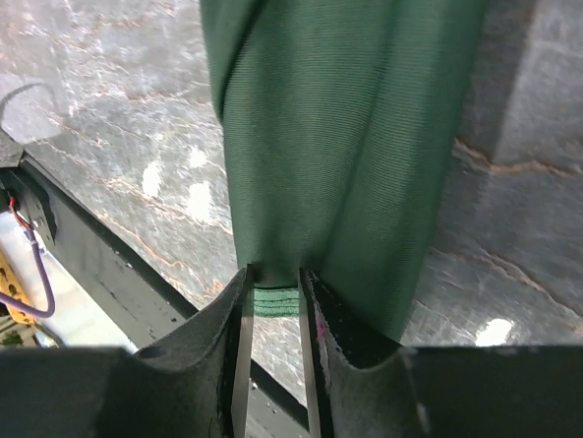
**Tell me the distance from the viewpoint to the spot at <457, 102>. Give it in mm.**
91

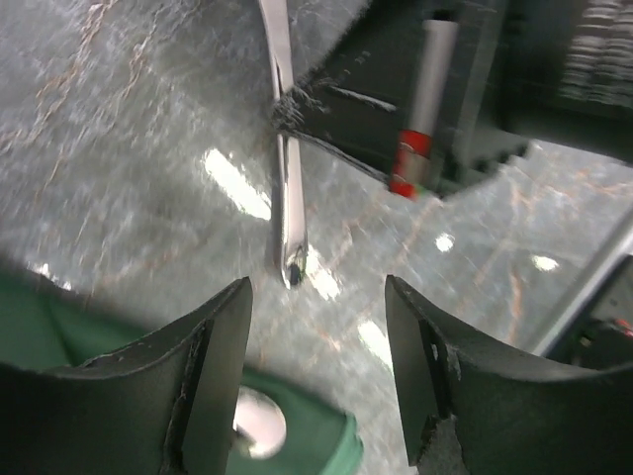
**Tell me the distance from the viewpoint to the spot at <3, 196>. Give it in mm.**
150

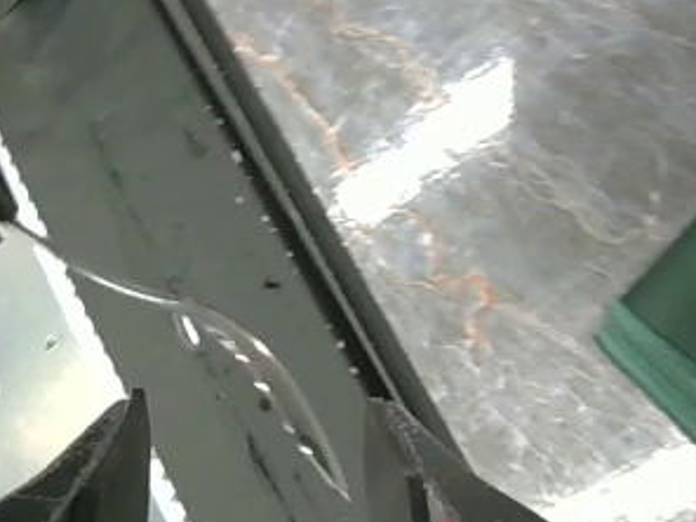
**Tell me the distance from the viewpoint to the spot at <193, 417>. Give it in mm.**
406

